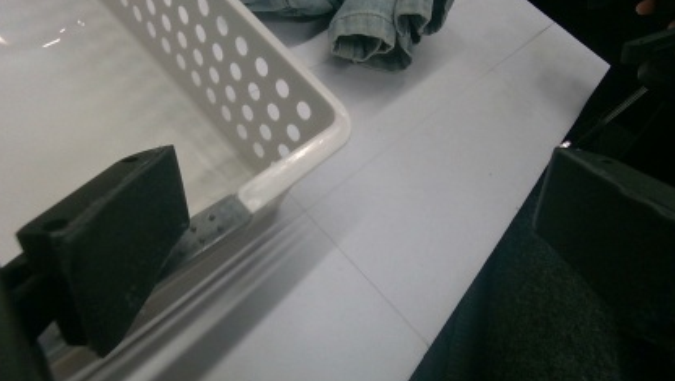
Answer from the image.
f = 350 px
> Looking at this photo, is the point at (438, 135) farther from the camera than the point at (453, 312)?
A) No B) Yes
B
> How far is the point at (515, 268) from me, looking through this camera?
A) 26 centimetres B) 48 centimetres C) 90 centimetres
A
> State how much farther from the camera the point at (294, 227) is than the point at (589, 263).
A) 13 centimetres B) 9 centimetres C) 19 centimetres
A
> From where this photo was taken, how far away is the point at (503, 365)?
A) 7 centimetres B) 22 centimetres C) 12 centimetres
B
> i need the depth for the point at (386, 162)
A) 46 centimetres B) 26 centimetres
B
